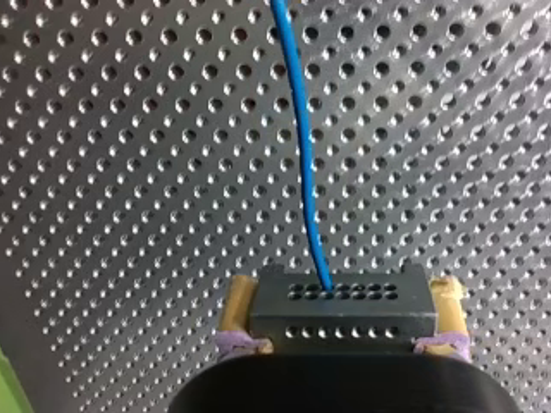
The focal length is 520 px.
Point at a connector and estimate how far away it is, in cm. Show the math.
Location: (341, 315)
Endpoints: (248, 309), (433, 309)
Size in pixels = 433 - 248 = 185 px
Actual size ~ 4.0 cm
Distance from the camera = focal length * actual size / size in pixels = 520 * 4.0 / 185 = 11.2 cm
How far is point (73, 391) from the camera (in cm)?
46.5
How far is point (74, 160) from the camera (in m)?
0.342
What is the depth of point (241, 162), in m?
0.334
